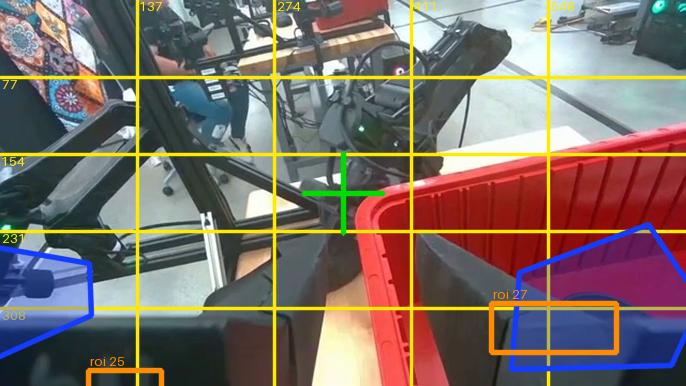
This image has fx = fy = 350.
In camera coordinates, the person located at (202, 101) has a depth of 1.9 meters.
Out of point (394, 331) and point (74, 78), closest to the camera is point (394, 331).
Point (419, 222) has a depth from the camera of 0.4 meters.
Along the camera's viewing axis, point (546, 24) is 4.0 meters out.
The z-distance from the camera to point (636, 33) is 3.2 meters.
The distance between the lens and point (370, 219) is 0.4 meters.
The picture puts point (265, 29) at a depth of 1.8 meters.
